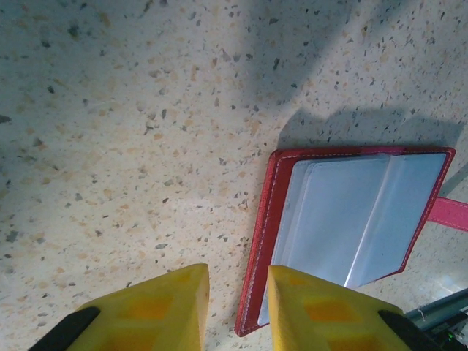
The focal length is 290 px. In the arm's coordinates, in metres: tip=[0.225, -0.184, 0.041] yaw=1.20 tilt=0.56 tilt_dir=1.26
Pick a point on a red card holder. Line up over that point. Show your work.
Red card holder: at (447, 211)
Where the gripper would land: (197, 230)
Error right in the image: about 0.199 m
Error up in the image: about -0.048 m (measured in the arm's xy plane; from this camera angle, the point appears above the landing spot)
Image right, in the arm's axes = (cos(yaw), sin(yaw)) = (cos(1.20), sin(1.20)) = (0.362, 0.932)
Image up, in the arm's axes = (-sin(yaw), cos(yaw)) = (-0.932, 0.362)
Move = error right * image right + error up * image up = 0.199 * (0.362, 0.932) + (-0.048) * (-0.932, 0.362) = (0.117, 0.168) m
New position = tip + move = (0.225, -0.184) + (0.117, 0.168) = (0.342, -0.016) m
Length of the move = sqrt(0.117^2 + 0.168^2) = 0.205 m
Lined up before moving (within 0.02 m)? 0.205 >= 0.02, so no
